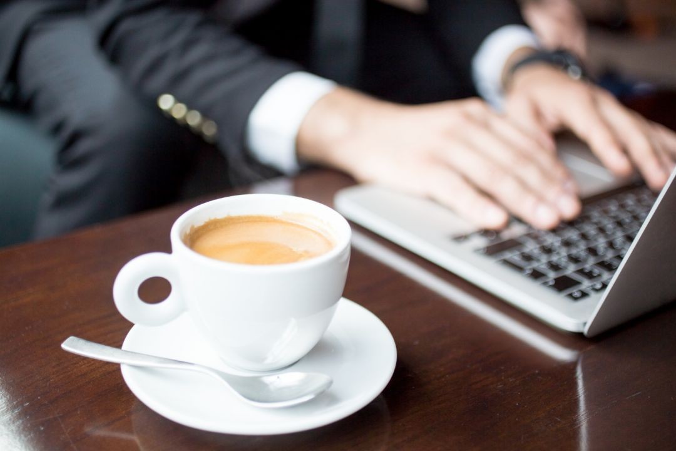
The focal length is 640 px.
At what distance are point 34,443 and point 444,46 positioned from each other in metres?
1.09

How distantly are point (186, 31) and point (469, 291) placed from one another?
0.62 meters

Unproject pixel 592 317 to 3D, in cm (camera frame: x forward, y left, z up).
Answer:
(42, -17, -6)

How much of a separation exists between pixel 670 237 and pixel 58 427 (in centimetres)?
38

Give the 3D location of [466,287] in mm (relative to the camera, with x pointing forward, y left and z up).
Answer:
(513, -104, -50)

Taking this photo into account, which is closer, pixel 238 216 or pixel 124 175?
pixel 238 216

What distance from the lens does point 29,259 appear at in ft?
1.76

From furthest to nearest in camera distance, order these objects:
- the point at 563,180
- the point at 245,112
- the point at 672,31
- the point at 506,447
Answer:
the point at 672,31, the point at 245,112, the point at 563,180, the point at 506,447

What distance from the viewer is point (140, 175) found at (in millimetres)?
1029

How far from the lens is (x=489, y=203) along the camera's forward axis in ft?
2.03

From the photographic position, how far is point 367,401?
0.33 m

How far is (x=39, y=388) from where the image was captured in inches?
14.8

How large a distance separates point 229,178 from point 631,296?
1.25 metres

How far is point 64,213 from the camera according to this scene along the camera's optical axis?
1.00 m

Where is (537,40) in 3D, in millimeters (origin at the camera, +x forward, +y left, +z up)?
(1104, -346, 321)

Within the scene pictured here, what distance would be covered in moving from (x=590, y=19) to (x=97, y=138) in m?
2.72

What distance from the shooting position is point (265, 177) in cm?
98

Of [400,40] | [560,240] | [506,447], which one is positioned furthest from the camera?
[400,40]

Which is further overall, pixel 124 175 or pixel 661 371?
pixel 124 175

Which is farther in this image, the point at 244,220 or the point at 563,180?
the point at 563,180

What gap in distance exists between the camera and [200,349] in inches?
15.4

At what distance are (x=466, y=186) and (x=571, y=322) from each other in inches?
9.6

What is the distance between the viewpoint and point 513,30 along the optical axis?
1.11 meters
